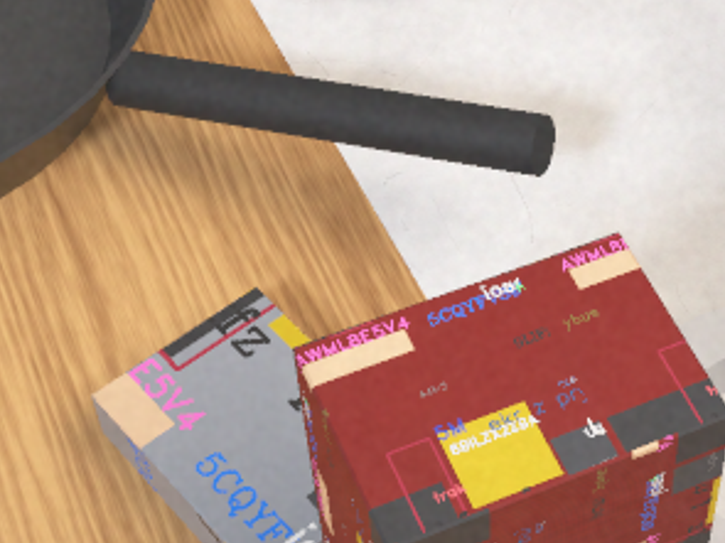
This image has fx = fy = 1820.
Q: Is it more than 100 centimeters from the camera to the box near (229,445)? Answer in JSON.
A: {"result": false}
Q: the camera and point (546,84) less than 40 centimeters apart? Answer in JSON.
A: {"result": false}
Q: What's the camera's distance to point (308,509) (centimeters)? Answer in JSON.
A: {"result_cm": 59.2}
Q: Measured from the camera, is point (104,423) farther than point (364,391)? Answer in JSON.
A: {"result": true}
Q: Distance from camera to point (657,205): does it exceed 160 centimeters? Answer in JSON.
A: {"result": false}
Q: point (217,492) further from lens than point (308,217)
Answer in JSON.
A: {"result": false}
